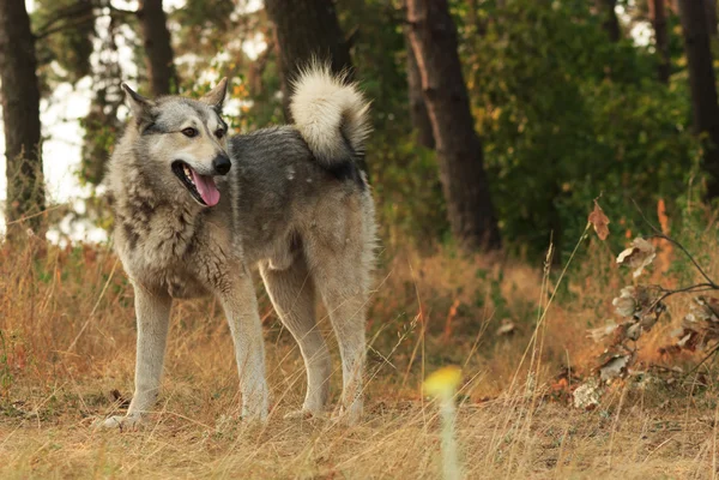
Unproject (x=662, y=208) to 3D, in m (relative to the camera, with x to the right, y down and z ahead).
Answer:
(2.43, -0.26, 16.23)

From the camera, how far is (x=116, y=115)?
1695 inches

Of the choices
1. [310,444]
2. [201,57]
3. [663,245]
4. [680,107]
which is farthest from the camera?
[201,57]

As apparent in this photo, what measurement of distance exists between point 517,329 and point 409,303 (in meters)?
1.41

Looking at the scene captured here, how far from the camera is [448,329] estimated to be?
19.7 m

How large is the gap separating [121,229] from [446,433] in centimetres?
296

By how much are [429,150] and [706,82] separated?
15.1 ft

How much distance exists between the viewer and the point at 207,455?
9.15 m

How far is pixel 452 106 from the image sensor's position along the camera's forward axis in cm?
2748

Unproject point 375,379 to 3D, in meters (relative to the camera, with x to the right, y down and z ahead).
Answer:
(0.12, 1.05, 15.14)

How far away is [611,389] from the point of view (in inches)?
489

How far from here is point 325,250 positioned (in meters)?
12.7

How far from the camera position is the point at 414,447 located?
28.5 ft

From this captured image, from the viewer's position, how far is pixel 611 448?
9.57m

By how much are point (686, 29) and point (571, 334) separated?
52.9 ft

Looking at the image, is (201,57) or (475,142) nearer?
(475,142)

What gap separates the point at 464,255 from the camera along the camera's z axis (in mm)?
27000

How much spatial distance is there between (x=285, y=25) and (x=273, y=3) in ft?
0.78

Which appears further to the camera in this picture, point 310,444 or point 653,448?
point 653,448

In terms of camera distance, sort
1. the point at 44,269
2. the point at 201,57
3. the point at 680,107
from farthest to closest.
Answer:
the point at 201,57 → the point at 680,107 → the point at 44,269

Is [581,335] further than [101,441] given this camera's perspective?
Yes

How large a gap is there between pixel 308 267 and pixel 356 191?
0.62 metres

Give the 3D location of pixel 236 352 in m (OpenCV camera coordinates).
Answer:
(-0.69, 0.63, 11.40)
